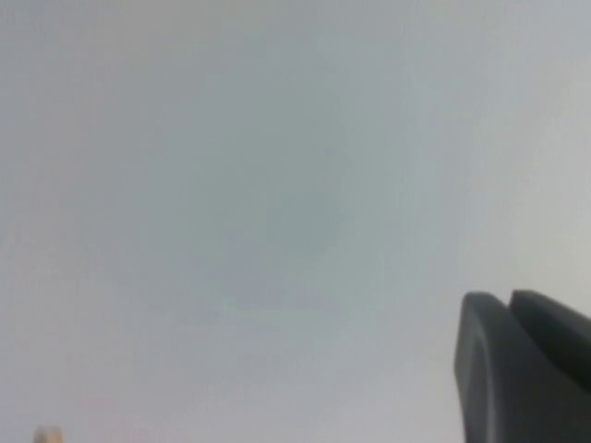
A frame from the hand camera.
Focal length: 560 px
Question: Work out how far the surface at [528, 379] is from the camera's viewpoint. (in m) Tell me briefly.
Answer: I'd estimate 0.081 m.

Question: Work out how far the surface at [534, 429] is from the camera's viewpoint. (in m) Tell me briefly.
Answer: I'd estimate 0.068 m.

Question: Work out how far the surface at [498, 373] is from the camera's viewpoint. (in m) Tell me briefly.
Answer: I'd estimate 0.085 m.

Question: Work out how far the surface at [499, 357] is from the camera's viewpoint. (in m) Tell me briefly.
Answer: I'd estimate 0.088 m.

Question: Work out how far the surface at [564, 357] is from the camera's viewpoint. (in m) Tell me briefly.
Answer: I'd estimate 0.089 m.

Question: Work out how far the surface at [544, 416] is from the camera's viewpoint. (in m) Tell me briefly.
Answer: I'd estimate 0.071 m.

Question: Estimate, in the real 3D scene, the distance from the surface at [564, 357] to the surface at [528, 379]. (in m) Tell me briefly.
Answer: Best guess: 0.013 m.

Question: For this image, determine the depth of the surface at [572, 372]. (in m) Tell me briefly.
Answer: Looks like 0.086 m.

